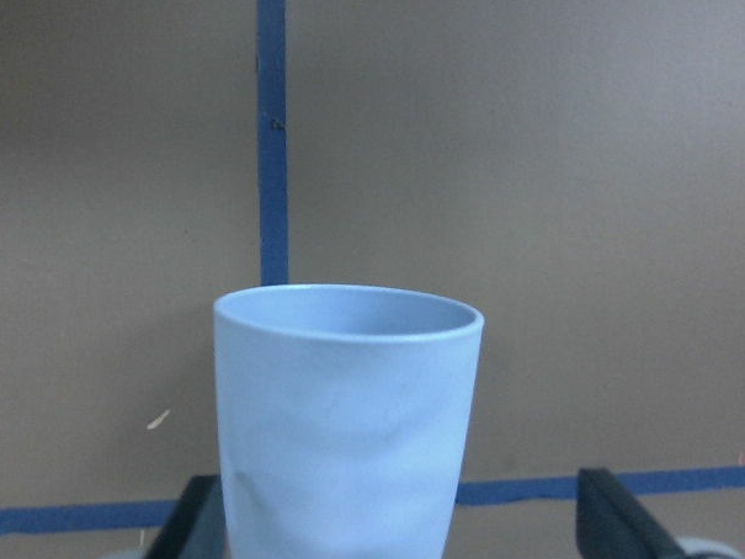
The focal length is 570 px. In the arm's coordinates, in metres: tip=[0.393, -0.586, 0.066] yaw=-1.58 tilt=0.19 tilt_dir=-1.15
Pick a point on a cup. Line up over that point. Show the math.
Cup: at (346, 381)
Where the gripper would land: (396, 484)
Error right in the image ~ -0.015 m
Error up in the image ~ 0.034 m
Image right, in the arm's axes = (cos(yaw), sin(yaw)) = (cos(-1.58), sin(-1.58)) = (-0.009, -1.000)
Image up, in the arm's axes = (-sin(yaw), cos(yaw)) = (1.000, -0.009)
Move = error right * image right + error up * image up = -0.015 * (-0.009, -1.000) + 0.034 * (1.000, -0.009) = (0.034, 0.015) m
Goal = tip + move = (0.393, -0.586) + (0.034, 0.015) = (0.427, -0.571) m
Length of the move = sqrt(0.034**2 + 0.015**2) = 0.037 m
Lined up before the move (within 0.02 m)? 0.037 >= 0.02, so no
